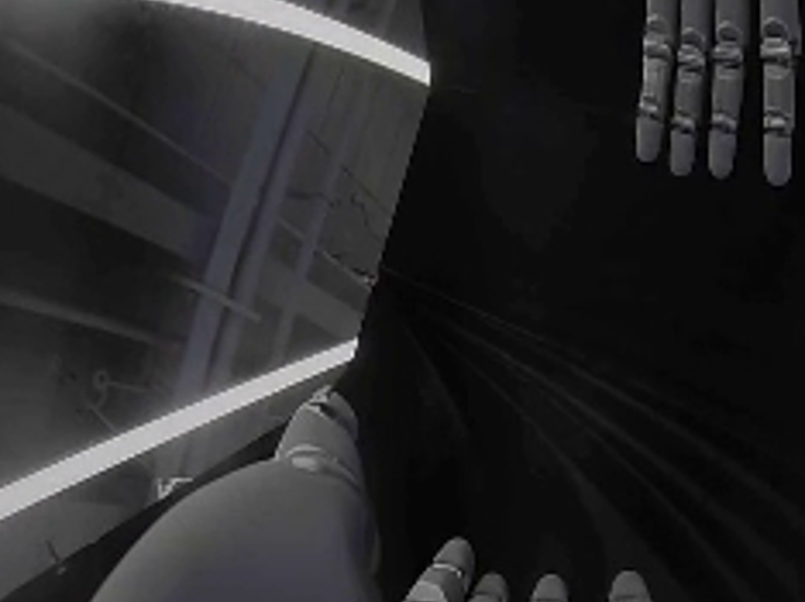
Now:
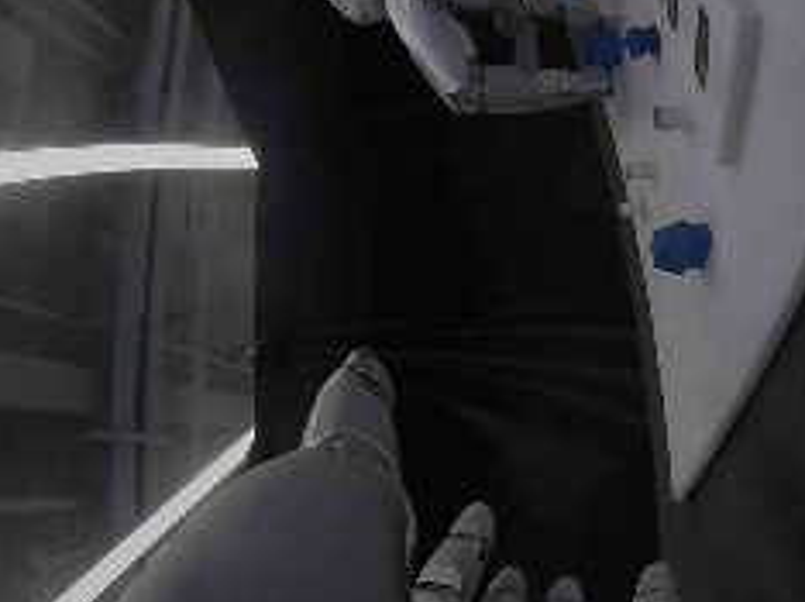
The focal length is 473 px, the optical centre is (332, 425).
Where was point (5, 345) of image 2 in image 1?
[118, 159]
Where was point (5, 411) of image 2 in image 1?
[103, 224]
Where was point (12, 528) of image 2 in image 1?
[81, 340]
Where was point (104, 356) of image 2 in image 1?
[216, 205]
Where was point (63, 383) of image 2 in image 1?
[168, 218]
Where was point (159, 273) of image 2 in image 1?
[293, 146]
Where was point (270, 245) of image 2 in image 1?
[419, 188]
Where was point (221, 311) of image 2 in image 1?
[344, 207]
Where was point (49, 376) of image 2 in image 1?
[156, 206]
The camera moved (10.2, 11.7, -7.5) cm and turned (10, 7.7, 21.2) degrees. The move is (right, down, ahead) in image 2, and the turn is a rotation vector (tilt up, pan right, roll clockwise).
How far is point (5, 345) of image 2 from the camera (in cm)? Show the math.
Match in image 1: (118, 159)
Lens distortion: too large to triangulate
Estimated depth ≈ 191.0 cm
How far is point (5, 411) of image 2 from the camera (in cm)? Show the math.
Match in image 1: (103, 224)
Lens distortion: too large to triangulate
Estimated depth ≈ 185.2 cm
